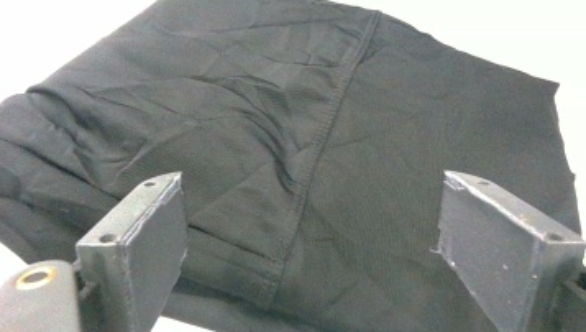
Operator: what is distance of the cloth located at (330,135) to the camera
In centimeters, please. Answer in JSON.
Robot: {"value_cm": 17.5}
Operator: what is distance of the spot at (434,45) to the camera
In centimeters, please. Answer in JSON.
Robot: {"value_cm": 23.1}
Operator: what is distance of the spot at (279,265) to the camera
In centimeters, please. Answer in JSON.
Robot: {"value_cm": 13.3}
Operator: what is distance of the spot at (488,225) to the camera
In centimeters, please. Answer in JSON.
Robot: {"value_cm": 8.3}
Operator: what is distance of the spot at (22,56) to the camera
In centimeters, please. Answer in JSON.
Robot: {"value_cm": 21.5}
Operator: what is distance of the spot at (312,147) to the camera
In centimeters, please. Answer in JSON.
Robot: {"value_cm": 16.9}
